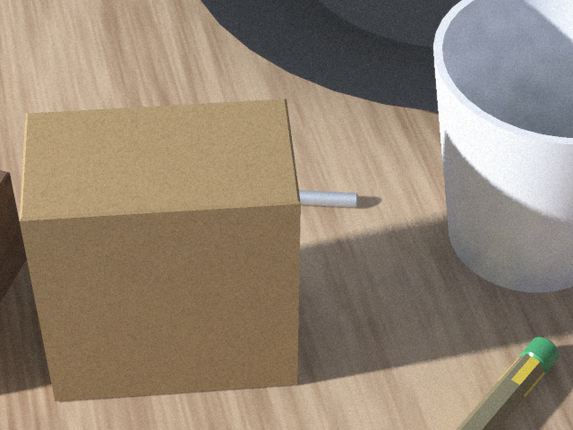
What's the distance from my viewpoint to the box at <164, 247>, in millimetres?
That's 418 millimetres.
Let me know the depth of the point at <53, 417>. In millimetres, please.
466 millimetres or so.
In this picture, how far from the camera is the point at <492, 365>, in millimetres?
The depth is 482 millimetres.
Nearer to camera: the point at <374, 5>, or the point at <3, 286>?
Should be the point at <3, 286>.
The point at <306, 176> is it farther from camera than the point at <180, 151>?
Yes
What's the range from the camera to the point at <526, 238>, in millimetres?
478 millimetres from the camera.
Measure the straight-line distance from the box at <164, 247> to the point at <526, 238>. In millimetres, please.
134 millimetres
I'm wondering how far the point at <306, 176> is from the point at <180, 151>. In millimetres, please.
Approximately 129 millimetres.
